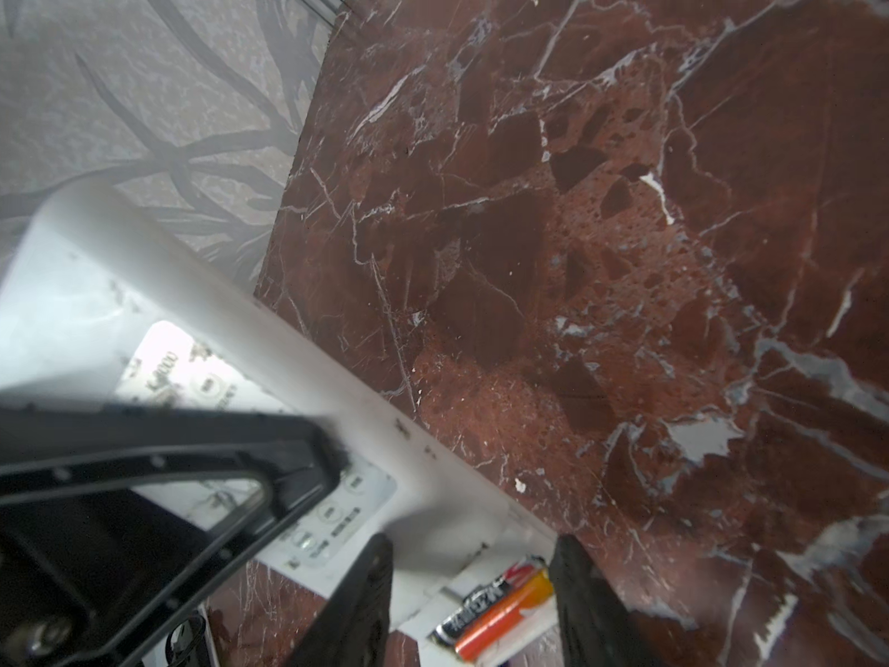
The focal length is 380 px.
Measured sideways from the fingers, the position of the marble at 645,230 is 7.7 centimeters to the right.
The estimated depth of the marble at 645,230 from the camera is 15.7 centimeters.
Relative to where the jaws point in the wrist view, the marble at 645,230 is 5.4 centimeters up.
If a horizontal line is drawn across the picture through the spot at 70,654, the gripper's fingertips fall above it.
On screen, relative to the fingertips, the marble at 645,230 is higher.
